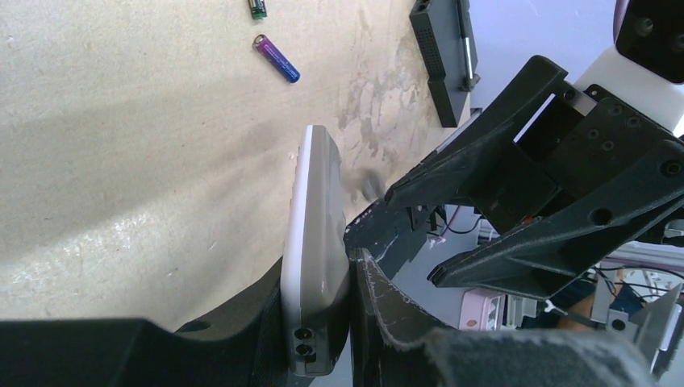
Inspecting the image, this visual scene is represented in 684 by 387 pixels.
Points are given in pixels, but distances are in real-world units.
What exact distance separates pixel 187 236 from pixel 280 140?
0.102m

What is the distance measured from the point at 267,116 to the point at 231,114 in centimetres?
3.3

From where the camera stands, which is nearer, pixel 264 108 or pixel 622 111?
pixel 622 111

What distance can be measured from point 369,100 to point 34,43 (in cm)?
28.3

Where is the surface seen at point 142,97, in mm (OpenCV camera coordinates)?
(-111, -54, 185)

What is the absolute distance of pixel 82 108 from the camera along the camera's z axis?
0.537ft

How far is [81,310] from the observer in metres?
0.172

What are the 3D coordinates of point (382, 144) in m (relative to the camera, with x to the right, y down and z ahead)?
(0.042, -0.062, 0.416)

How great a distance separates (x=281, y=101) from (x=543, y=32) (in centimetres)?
58.9

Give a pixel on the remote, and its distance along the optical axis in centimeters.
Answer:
[319,202], 13.3 centimeters

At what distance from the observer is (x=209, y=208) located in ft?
0.747

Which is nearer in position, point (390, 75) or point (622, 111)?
point (622, 111)

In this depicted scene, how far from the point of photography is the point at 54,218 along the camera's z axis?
0.523ft

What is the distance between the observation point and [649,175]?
0.154 metres

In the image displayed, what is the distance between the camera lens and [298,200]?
13.4 centimetres

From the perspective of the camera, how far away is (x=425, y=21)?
0.436 meters

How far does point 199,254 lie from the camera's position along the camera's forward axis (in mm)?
225

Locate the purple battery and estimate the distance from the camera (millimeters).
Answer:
(277, 58), 252 millimeters

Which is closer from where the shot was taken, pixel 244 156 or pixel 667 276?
pixel 244 156

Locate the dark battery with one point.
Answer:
(256, 9)
